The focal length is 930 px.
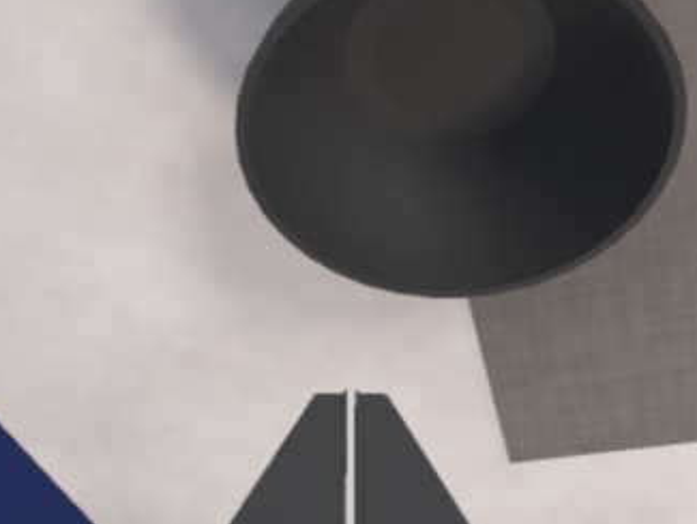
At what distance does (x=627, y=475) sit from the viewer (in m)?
0.420

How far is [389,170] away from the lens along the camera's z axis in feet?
0.921

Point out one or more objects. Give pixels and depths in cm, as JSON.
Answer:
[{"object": "bowl", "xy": [460, 112], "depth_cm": 27.6}]

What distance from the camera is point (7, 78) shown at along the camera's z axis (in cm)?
27.9

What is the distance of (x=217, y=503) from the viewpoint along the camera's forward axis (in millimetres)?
448

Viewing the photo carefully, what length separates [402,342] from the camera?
0.360m

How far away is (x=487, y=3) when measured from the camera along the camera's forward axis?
0.819ft

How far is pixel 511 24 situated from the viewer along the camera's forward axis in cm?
25.4
